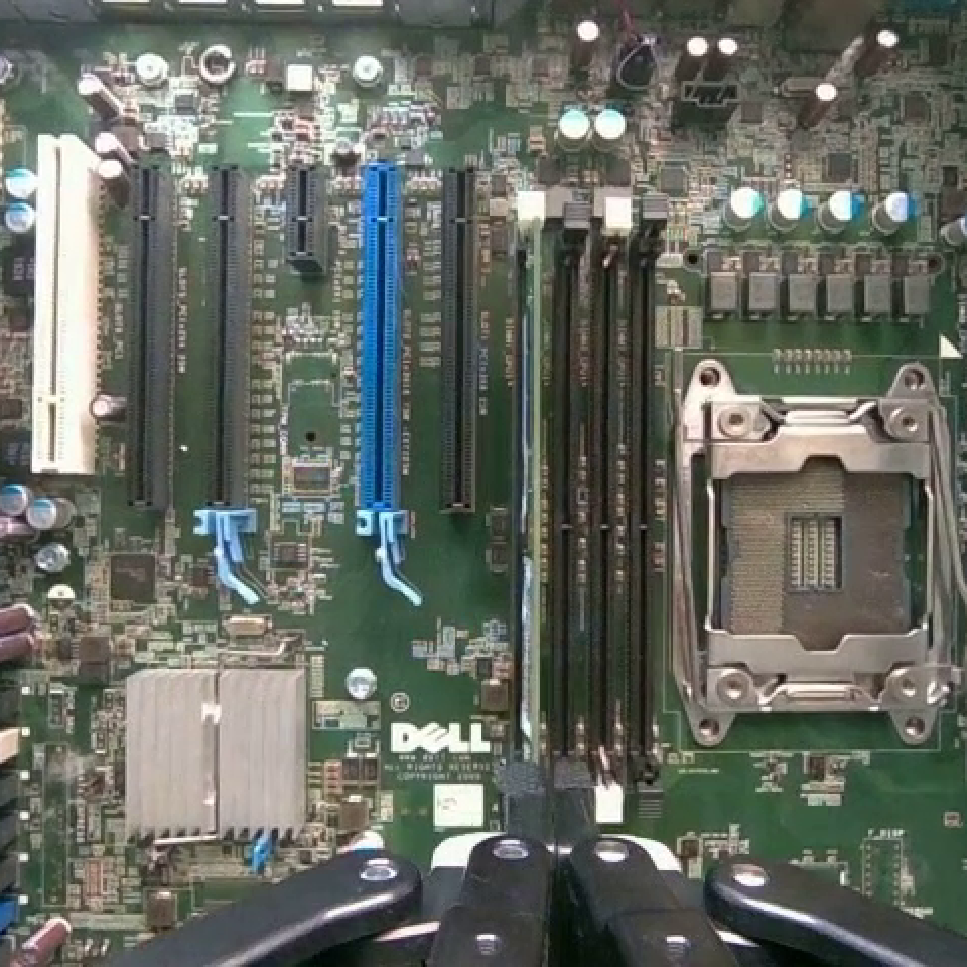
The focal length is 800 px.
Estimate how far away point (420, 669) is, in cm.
21.5
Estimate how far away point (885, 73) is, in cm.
21.9
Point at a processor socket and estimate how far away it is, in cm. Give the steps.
Pixel: (818, 546)
Edge pixels: (822, 397), (822, 712)
Apparent size = 712 - 397 = 315 px
Actual size ≈ 8.5 cm
Depth = focal length · actual size / apparent size = 800 · 8.5 / 315 = 21.6 cm
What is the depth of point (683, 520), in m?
0.212
